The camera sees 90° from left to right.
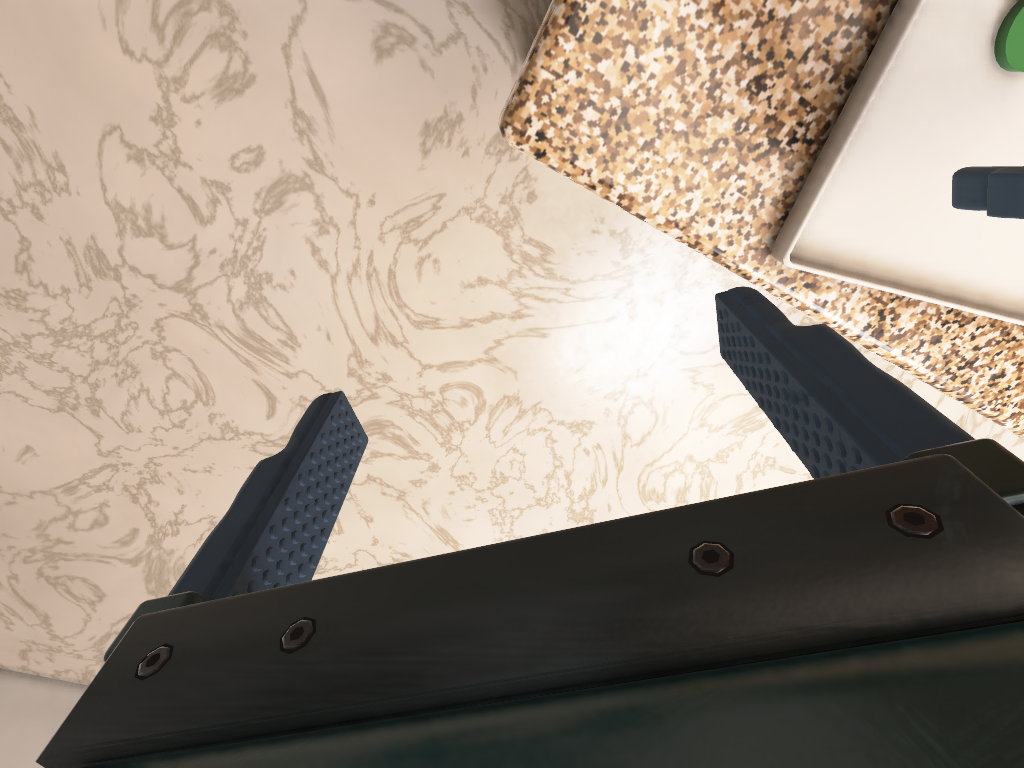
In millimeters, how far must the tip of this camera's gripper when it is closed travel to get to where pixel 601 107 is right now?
249

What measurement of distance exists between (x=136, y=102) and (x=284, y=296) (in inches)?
19.11

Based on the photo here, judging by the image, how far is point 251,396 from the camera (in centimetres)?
147.0

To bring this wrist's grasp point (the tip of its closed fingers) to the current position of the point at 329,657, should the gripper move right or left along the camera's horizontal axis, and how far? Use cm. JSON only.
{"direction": "left", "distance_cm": 2.6}

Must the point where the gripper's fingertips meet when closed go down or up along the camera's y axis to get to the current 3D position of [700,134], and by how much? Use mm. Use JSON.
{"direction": "up", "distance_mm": 160}

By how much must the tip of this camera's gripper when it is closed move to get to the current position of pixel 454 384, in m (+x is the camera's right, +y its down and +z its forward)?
(-0.171, 0.005, 1.325)

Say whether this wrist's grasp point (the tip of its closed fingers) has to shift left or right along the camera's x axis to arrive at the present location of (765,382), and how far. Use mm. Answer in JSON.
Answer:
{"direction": "right", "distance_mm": 53}

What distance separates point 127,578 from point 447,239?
1.721m

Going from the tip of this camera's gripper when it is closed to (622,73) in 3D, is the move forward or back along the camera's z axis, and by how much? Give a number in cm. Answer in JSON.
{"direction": "forward", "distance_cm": 16.3}

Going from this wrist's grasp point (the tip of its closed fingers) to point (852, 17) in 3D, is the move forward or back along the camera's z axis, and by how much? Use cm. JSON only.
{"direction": "forward", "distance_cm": 15.3}

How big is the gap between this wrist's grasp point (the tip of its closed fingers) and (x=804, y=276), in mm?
333

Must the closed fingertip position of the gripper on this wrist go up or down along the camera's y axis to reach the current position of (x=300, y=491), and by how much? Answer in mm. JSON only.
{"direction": "down", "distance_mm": 29}

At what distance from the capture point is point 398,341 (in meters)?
1.399

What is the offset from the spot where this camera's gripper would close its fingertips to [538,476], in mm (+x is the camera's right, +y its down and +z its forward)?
(82, 306, 1522)

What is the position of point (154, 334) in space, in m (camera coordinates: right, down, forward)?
(-0.948, -0.131, 1.357)

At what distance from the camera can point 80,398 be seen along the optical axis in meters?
1.449

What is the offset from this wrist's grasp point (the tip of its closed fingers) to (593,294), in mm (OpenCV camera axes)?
(211, -233, 1199)

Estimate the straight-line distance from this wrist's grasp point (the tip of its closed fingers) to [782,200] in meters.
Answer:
0.306

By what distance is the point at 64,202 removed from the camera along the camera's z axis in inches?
46.38

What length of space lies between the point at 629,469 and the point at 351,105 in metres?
1.279
